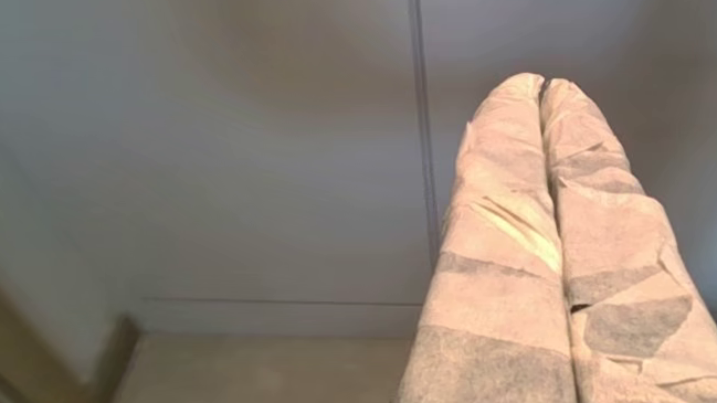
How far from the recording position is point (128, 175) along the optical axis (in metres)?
0.92

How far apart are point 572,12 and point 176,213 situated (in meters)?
0.56

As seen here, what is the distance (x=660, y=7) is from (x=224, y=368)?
2.787 ft

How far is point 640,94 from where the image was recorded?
0.73m

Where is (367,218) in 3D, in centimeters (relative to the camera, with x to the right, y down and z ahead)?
(1.1, 1.8, 95.0)

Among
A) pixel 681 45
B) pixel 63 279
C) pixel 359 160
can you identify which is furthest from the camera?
pixel 63 279

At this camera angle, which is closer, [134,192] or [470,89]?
[470,89]

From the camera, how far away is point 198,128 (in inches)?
33.26

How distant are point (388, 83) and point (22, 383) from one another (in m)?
0.57

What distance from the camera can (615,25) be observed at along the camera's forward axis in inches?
26.35

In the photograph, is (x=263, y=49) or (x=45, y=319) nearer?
(x=263, y=49)

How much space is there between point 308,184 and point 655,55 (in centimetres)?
43.4

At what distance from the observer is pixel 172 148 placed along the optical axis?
0.88 m

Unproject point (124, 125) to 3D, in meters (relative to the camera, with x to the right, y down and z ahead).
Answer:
(-0.256, -0.087, 0.851)

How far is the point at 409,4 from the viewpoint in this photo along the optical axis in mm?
682

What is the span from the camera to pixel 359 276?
3.468ft

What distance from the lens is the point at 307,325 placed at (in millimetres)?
1178

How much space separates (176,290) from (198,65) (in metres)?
0.46

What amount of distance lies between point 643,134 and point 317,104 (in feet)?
1.18

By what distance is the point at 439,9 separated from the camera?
680mm

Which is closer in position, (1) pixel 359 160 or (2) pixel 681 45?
(2) pixel 681 45

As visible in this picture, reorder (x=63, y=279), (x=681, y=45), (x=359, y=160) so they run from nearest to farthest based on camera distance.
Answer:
(x=681, y=45) < (x=359, y=160) < (x=63, y=279)

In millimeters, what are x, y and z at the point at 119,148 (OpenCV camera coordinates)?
(-270, -64, 882)
